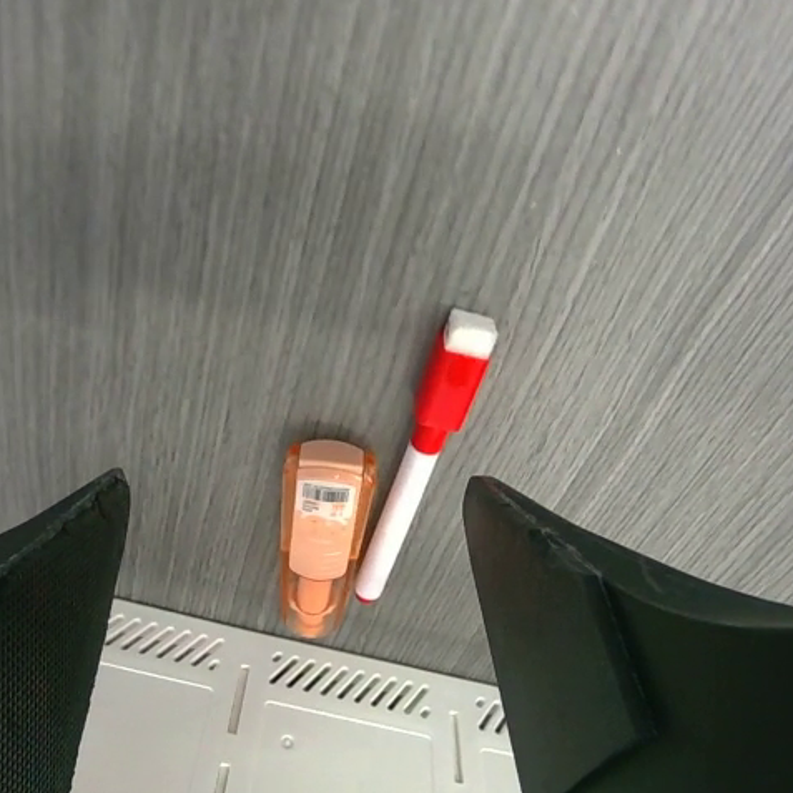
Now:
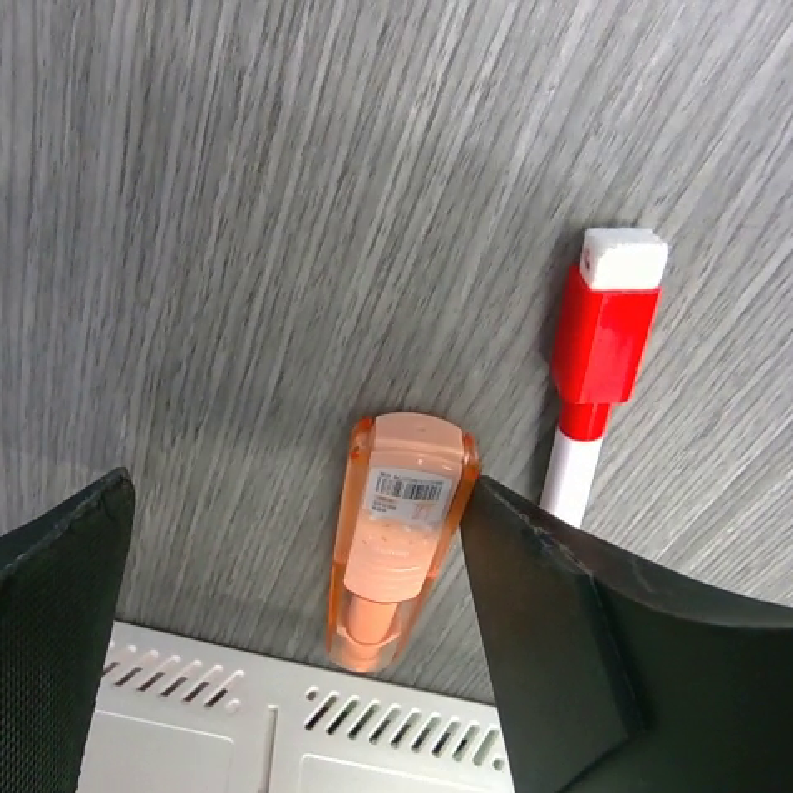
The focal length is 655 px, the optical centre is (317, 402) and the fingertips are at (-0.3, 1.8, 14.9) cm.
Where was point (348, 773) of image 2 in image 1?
[305, 717]
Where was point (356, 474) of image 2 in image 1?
[289, 485]
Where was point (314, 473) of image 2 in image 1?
[260, 485]
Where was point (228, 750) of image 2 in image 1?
[209, 697]
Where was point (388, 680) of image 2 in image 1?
[339, 648]
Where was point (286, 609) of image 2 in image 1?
[253, 590]
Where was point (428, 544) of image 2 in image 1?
[345, 534]
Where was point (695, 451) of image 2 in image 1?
[535, 463]
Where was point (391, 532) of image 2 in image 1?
[318, 526]
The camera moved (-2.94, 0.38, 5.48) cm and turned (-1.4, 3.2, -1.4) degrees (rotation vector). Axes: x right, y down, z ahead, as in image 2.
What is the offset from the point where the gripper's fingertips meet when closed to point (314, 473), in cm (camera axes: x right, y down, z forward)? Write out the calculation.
Match in image 1: (260, 485)
Lens distortion: small
With the camera's turn undone = (260, 485) rotated by (1.4, -3.2, 1.4) degrees = (221, 467)
Shift in x = 221 - 314 = -93 px
Pixels from centre = 221 - 317 = -96 px
Depth = (focal length * move right - pixels from centre * move ahead) / shift = (655 * (-2.94) - (-96) * 5.48) / (-93) = (-1925.7 - (-526.08)) / (-93) = -1399.62 / (-93) = 15.0 cm
Right of the camera = (x - centre x) * depth / focal length = (314 - 317) * 15.0 / 655 = -0.1 cm
Down from the camera = (y - centre y) * depth / focal length = (473 - 402) * 15.0 / 655 = 1.6 cm
From the fingertips = (right, down, depth) - fingertips = (-0.1, 1.6, 15.0) - (-0.3, 1.8, 14.9) = (0.2, -0.2, 0.1) cm
Would closing now pinch that exact spot? yes
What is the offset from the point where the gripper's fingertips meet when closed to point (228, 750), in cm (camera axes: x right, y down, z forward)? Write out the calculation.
Match in image 1: (209, 697)
Lens distortion: small
With the camera's turn undone = (209, 697) rotated by (1.4, -3.2, 1.4) degrees = (165, 678)
Shift in y = 678 - 750 = -72 px
Pixels from centre = 678 - 402 = 276 px
Depth = (focal length * move down - pixels from centre * move ahead) / shift = (655 * 0.38 - 276 * 5.48) / (-72) = (248.9 - 1512.48) / (-72) = -1263.58 / (-72) = 17.5 cm
Right of the camera = (x - centre x) * depth / focal length = (228 - 317) * 17.5 / 655 = -2.4 cm
Down from the camera = (y - centre y) * depth / focal length = (750 - 402) * 17.5 / 655 = 9.3 cm
From the fingertips = (right, down, depth) - fingertips = (-2.4, 9.3, 17.5) - (-0.3, 1.8, 14.9) = (-2.1, 7.5, 2.6) cm
Would closing now pinch that exact spot? no
